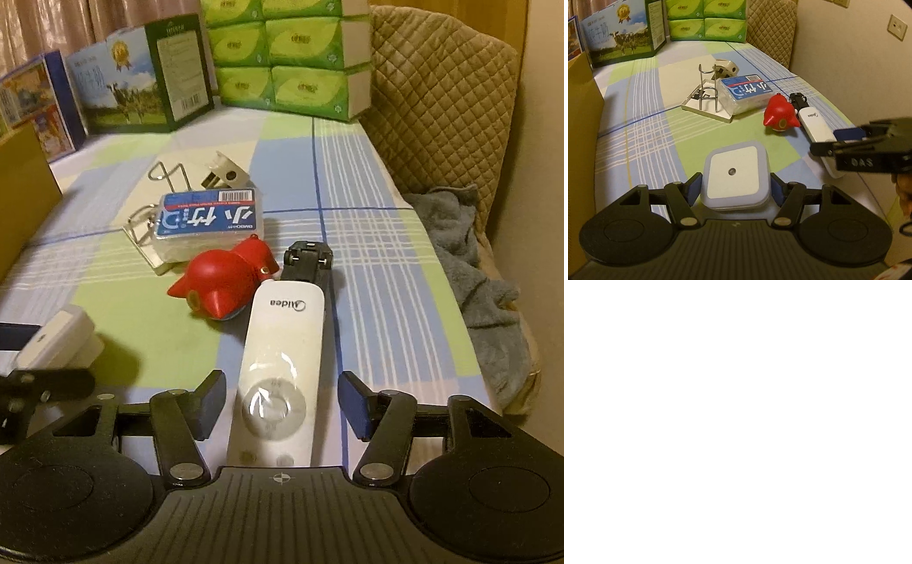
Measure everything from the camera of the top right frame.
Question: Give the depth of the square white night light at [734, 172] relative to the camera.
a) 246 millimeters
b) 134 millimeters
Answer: b)

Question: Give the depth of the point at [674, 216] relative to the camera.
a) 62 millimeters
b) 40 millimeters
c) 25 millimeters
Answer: a)

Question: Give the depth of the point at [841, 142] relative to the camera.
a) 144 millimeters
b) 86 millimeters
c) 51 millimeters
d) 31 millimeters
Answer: a)

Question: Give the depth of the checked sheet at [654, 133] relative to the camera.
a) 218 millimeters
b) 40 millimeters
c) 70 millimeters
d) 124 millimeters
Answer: a)

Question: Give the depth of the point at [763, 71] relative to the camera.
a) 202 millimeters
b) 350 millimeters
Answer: b)

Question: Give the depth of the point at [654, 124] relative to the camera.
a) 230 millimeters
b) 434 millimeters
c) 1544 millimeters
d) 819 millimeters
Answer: a)

